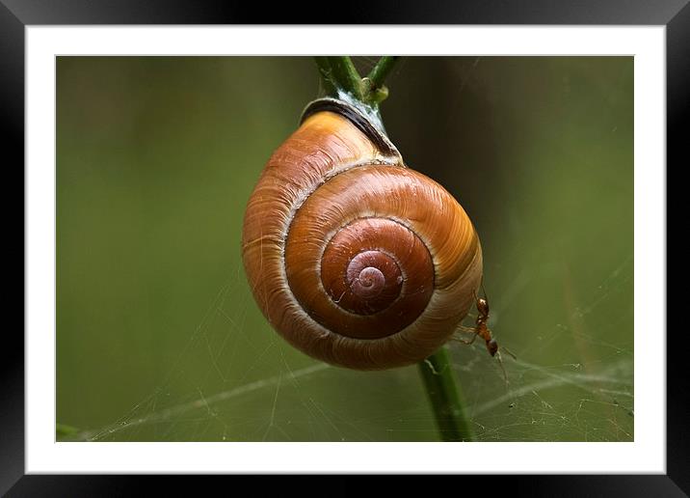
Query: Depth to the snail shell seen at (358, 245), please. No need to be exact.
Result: That's 7 cm.
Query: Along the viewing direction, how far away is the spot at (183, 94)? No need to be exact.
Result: About 10 cm from the camera.
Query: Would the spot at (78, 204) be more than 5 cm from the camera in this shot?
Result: Yes
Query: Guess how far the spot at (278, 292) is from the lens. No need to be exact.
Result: Estimated at 8 cm.
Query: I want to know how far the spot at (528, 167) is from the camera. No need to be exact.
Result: About 11 cm.
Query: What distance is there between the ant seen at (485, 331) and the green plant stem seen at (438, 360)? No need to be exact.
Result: Looks like 1 cm.
